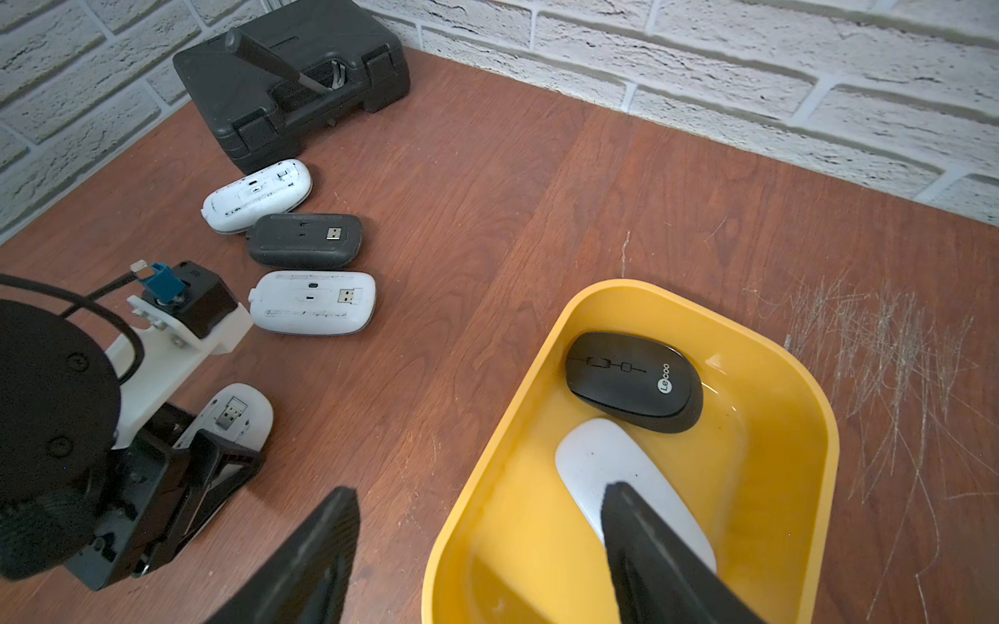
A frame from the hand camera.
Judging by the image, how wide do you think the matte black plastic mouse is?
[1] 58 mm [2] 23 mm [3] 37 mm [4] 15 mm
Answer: 1
